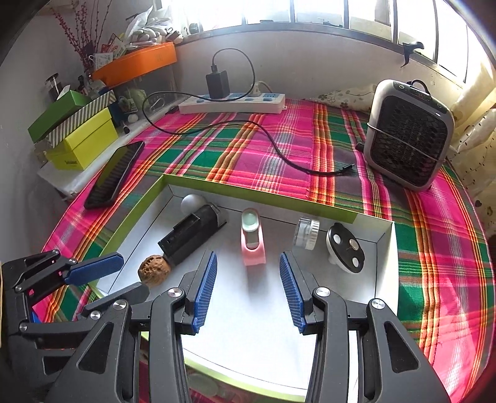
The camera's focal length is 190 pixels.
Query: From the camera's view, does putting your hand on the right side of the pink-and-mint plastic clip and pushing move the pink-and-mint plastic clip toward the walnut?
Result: yes
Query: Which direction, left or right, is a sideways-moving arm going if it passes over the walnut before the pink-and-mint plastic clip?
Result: right
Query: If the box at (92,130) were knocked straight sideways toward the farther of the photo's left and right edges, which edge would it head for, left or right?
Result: right
